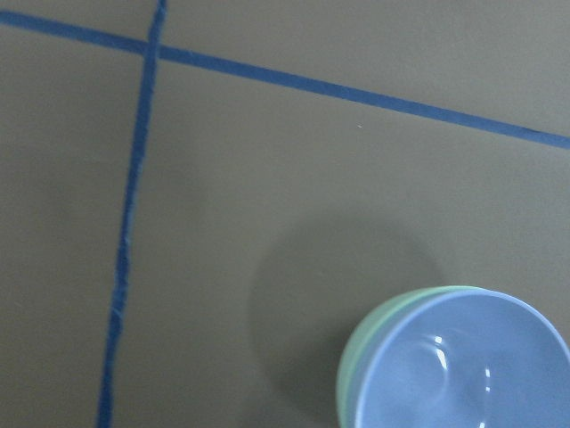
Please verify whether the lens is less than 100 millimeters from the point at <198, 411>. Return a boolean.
False
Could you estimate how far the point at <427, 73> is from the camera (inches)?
12.7
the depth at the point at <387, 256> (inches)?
12.4
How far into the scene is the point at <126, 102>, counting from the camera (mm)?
285
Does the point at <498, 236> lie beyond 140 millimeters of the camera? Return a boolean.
True
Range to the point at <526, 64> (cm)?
33.6
